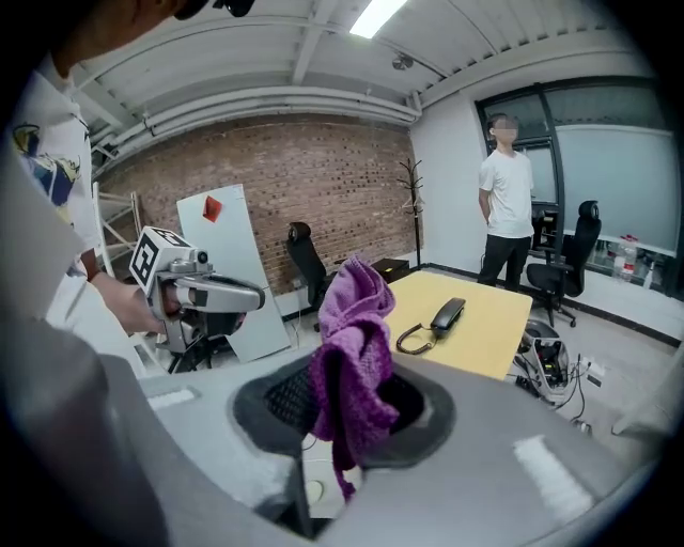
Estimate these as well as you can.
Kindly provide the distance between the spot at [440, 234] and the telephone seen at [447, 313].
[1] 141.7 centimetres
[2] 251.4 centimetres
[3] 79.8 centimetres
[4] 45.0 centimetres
[2]
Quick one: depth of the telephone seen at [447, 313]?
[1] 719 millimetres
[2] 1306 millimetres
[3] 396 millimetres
[3]
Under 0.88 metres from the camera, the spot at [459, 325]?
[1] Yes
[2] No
[1]
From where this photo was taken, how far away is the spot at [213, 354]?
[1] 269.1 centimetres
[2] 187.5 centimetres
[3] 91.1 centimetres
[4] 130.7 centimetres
[4]
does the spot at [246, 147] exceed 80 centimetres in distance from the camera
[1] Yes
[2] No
[1]
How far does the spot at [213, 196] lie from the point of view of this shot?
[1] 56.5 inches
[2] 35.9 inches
[2]
